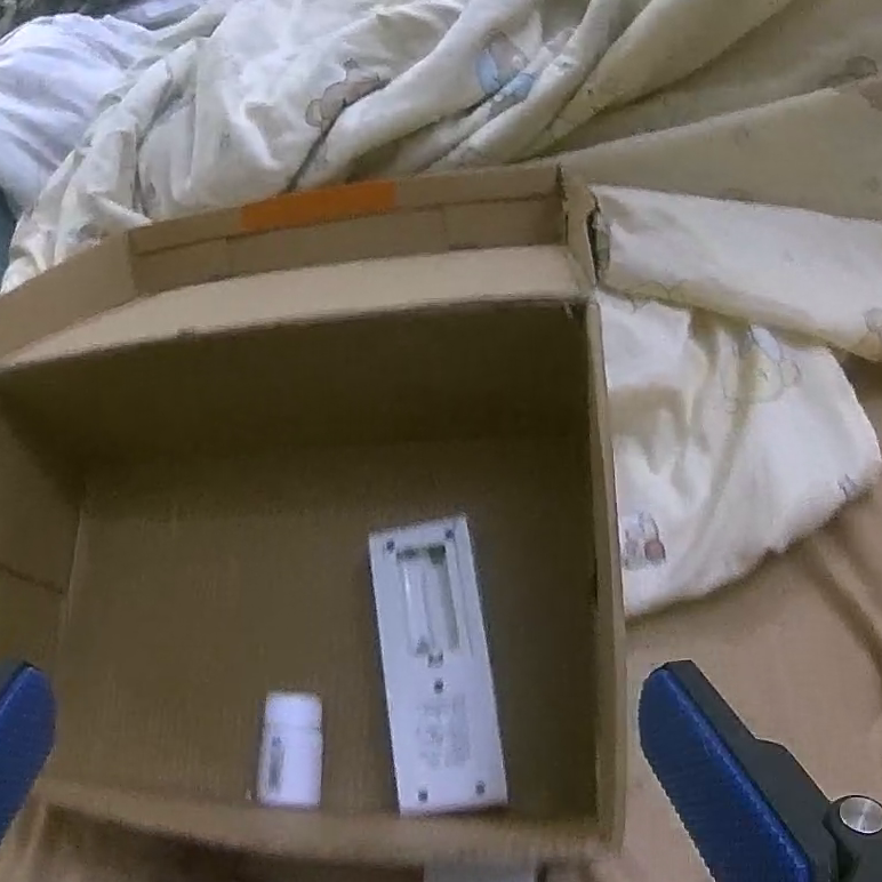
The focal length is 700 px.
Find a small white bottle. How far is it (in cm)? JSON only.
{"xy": [289, 751], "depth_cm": 27.5}
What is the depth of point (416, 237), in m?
0.407
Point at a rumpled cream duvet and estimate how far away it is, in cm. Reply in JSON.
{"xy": [644, 54], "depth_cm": 33.3}
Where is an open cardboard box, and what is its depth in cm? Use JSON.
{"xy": [604, 543], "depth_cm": 20.2}
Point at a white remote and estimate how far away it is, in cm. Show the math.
Pixel: (434, 664)
Edges: (382, 674), (490, 660)
Span in the image = √((490 - 382)² + (674 - 660)²) = 109 px
Physical span ≈ 4.4 cm
Distance = focal length × physical span / span in the image = 700 × 4.4 / 109 = 28.3 cm
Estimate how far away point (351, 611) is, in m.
0.316
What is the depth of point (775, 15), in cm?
28.5
